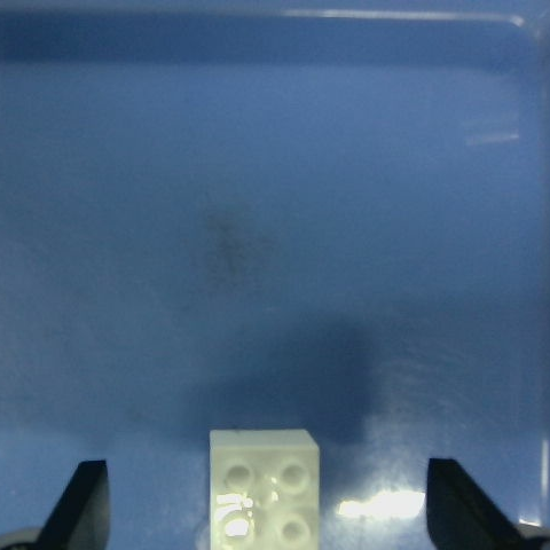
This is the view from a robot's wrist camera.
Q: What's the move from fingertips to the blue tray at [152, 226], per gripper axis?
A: 1.5 in left / 2.8 in up / 0.9 in forward
